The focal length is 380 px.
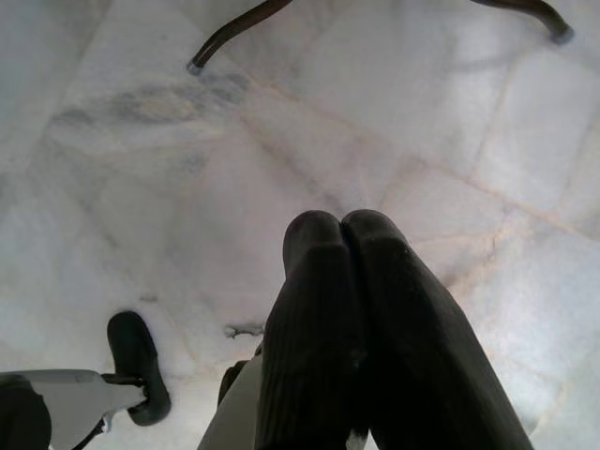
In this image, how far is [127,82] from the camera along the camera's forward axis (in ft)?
2.261

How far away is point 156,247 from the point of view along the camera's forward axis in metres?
0.659

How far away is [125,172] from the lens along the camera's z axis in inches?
26.59

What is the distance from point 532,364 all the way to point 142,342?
64.3 centimetres

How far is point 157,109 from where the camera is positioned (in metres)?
0.678

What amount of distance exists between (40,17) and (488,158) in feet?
2.923

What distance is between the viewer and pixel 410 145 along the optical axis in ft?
2.093

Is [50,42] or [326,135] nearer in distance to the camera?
[326,135]

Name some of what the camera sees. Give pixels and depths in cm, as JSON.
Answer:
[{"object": "marble floor", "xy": [142, 141], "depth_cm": 67.7}]

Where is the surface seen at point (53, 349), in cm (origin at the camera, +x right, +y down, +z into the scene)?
(-43.9, 22.6, 66.5)

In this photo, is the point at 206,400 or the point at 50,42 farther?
the point at 50,42

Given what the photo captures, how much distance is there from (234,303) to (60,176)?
0.400 meters

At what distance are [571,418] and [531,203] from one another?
345 mm

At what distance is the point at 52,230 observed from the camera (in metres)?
0.682

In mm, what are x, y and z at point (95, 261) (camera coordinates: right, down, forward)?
(-367, 70, 668)

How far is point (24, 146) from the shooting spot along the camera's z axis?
0.703 m

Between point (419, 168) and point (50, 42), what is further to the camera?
point (50, 42)

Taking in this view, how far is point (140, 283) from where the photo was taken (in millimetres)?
657
